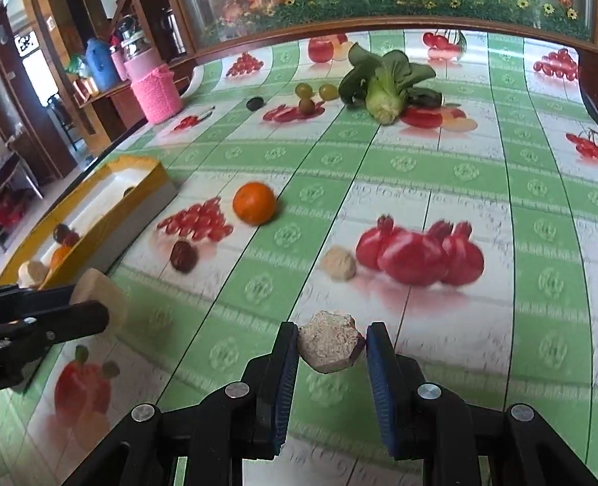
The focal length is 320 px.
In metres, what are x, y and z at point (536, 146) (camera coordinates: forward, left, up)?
(0.244, -0.242, 0.103)

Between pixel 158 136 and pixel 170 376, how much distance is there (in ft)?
1.437

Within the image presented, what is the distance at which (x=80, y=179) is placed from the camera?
466 mm

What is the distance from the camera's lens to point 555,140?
9.65 inches

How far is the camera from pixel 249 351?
182 millimetres

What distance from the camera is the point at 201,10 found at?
1.163 meters

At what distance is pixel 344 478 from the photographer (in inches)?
4.70

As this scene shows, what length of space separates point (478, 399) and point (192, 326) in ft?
0.606

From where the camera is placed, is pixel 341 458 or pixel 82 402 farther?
pixel 82 402

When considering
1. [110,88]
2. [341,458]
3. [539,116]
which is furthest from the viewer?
[110,88]

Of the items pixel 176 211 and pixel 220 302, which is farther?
pixel 176 211

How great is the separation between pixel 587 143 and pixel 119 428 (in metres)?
0.438

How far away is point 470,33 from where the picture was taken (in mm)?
347

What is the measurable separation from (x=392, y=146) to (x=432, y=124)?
66mm

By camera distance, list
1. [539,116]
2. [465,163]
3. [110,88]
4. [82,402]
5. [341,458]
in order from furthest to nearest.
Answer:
1. [110,88]
2. [539,116]
3. [465,163]
4. [82,402]
5. [341,458]

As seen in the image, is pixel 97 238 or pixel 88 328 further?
pixel 97 238

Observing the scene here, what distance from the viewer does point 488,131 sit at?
0.277 m

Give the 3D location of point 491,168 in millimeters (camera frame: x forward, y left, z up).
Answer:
(238, -171, 69)

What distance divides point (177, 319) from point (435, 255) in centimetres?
18.6

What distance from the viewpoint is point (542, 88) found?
313mm

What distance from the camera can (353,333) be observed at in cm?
11.1

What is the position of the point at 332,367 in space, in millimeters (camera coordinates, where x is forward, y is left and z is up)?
(115, -12, -49)

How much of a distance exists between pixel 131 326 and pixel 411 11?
126.2cm
